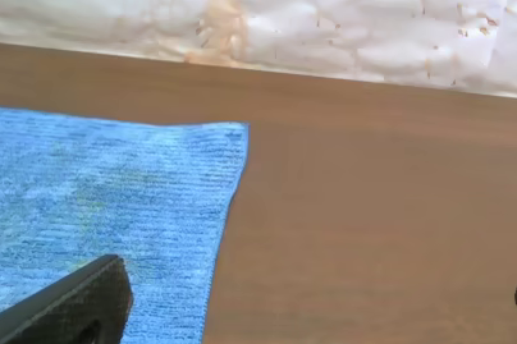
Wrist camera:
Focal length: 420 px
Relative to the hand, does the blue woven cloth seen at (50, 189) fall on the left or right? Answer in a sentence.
In the photo, the blue woven cloth seen at (50, 189) is found to the left of the gripper.

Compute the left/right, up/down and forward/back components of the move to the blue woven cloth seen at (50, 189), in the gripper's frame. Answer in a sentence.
Measured from the fingertips in the gripper frame, the blue woven cloth seen at (50, 189) lies 23.7 cm left, 13.0 cm down and 20.3 cm forward.

